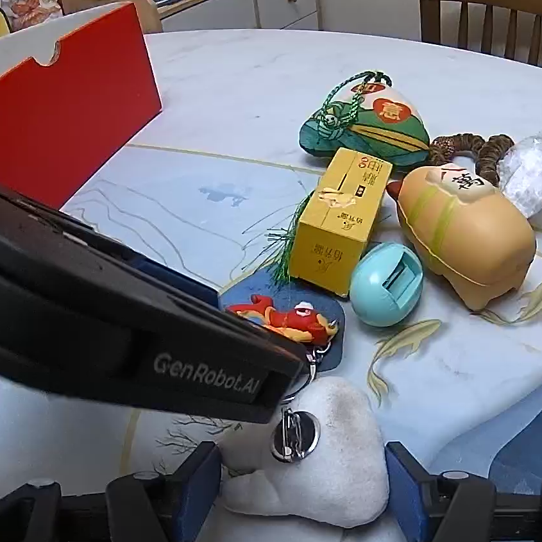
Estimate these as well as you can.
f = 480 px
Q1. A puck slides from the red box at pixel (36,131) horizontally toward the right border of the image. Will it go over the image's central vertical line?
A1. Yes

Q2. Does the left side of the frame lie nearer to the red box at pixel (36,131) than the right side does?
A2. Yes

